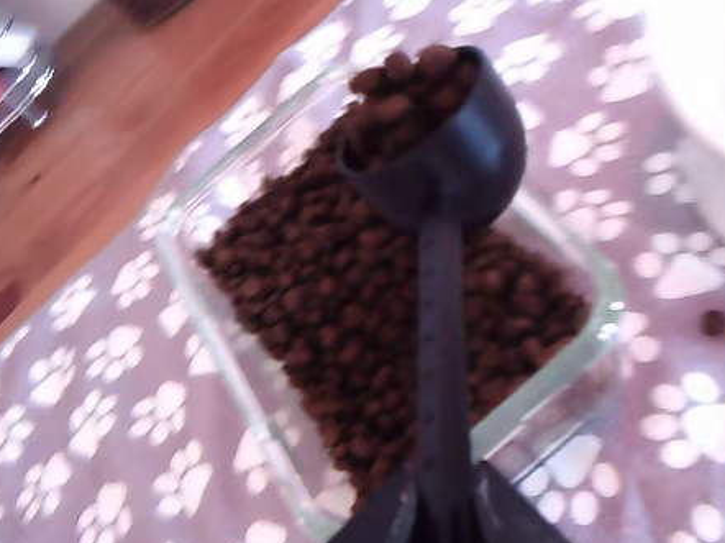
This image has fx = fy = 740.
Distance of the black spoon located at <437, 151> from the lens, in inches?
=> 6.7
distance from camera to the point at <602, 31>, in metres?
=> 0.347
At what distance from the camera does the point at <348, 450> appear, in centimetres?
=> 25.6
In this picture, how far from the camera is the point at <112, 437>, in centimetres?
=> 36.4
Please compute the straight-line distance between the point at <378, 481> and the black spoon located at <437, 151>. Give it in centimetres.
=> 12.1
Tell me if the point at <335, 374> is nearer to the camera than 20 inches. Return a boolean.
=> true
